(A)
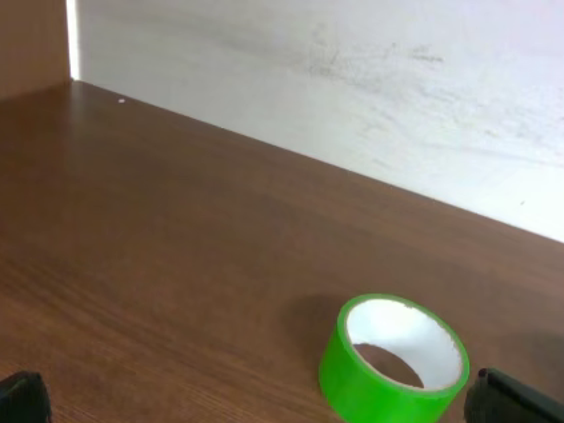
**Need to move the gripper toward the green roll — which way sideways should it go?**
right

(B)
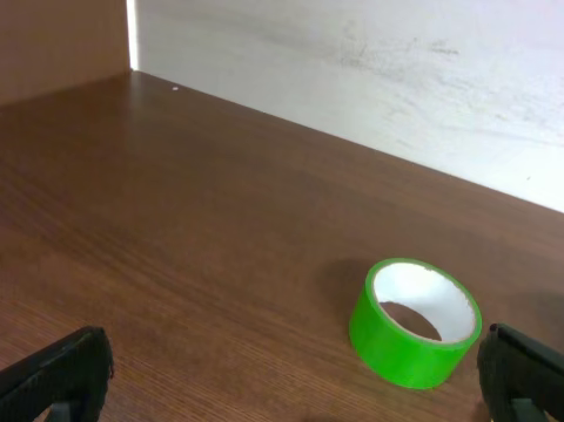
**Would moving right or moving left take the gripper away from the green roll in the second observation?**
left

